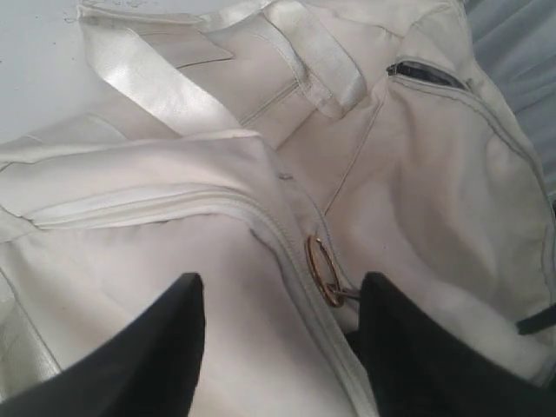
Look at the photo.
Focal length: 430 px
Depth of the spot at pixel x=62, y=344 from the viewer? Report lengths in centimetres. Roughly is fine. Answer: around 21 centimetres
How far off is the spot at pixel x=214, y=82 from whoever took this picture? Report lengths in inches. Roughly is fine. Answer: around 15 inches
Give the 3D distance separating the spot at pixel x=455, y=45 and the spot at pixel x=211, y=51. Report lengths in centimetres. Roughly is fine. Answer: around 24 centimetres
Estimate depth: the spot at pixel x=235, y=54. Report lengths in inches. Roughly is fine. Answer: around 16 inches
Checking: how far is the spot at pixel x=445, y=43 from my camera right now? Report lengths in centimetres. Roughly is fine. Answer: around 43 centimetres
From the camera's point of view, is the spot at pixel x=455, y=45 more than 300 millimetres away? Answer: yep
